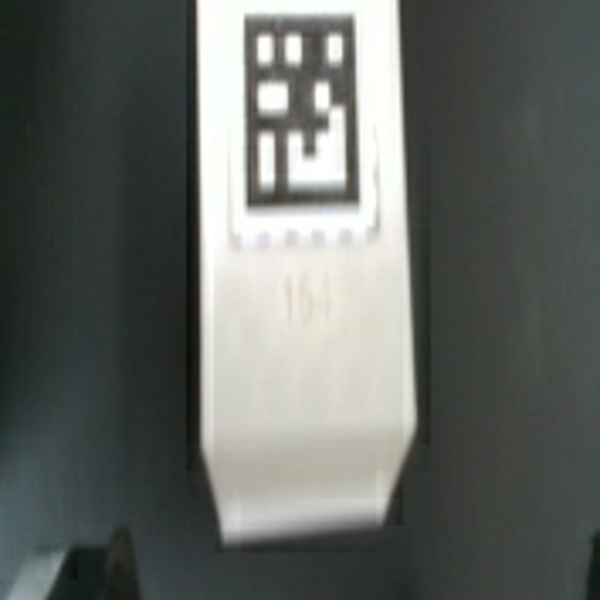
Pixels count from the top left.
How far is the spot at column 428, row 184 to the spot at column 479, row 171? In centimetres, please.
1.4 centimetres
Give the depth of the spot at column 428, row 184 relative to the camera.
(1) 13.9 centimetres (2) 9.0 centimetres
1
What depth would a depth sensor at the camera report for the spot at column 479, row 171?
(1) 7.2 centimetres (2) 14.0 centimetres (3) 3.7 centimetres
2
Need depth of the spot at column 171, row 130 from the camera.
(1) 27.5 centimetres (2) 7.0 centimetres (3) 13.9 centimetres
3
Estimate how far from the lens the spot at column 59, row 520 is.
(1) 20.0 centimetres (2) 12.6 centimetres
2
